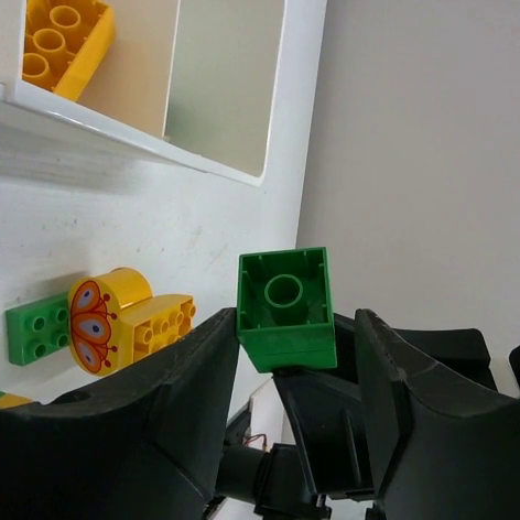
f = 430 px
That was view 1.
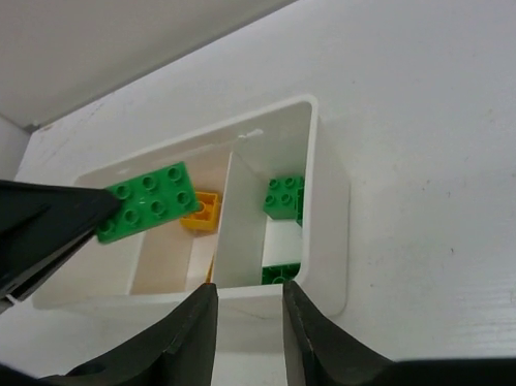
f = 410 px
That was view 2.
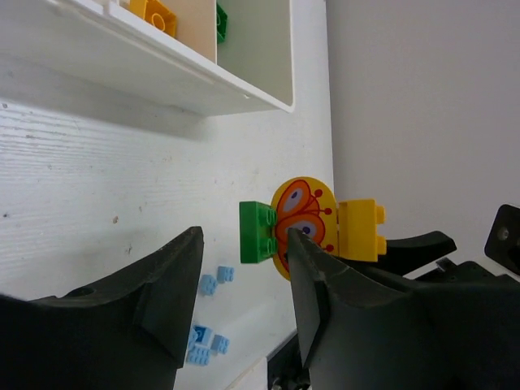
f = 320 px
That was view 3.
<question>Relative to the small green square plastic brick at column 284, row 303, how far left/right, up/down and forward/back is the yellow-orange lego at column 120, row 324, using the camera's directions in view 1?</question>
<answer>left 0.10m, down 0.02m, forward 0.08m</answer>
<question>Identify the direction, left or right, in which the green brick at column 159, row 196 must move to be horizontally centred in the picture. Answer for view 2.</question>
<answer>right</answer>
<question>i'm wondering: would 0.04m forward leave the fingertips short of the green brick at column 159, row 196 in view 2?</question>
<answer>yes</answer>
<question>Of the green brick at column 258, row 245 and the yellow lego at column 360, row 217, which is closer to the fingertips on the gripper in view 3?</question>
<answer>the green brick</answer>
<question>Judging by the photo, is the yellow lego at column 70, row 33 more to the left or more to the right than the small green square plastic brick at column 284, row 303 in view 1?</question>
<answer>left</answer>
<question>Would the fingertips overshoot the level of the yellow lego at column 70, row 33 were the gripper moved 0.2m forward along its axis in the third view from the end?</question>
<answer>yes</answer>
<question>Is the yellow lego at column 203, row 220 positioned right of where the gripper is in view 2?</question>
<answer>no</answer>
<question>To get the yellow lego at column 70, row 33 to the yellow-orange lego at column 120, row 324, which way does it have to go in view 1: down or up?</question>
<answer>down</answer>
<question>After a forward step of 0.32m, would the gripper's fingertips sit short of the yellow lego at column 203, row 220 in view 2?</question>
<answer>no</answer>
